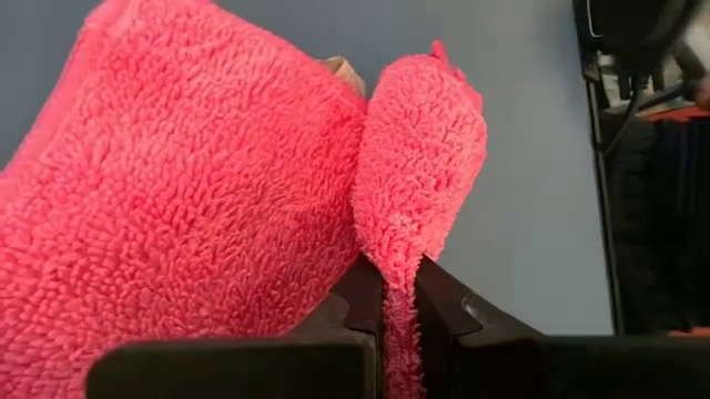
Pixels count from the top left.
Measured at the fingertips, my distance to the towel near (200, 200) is 2 in.
